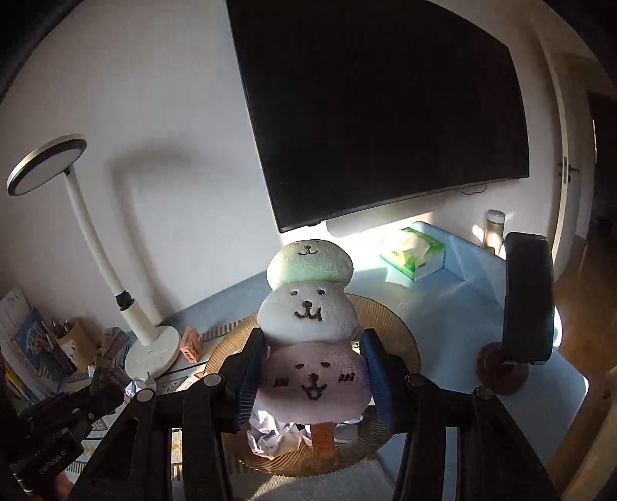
Query: Next, the distance between the surface at (x=179, y=168) and the surface at (x=258, y=160).
[A] 6.2 inches [B] 2.8 inches
Result: A
Query: which one is more distant the surface at (x=272, y=267) or the surface at (x=182, y=108)
[A] the surface at (x=272, y=267) [B] the surface at (x=182, y=108)
Result: B
Query: Would the surface at (x=179, y=168) be more than 20 inches from the camera in this shot?
[A] No [B] Yes
Result: A
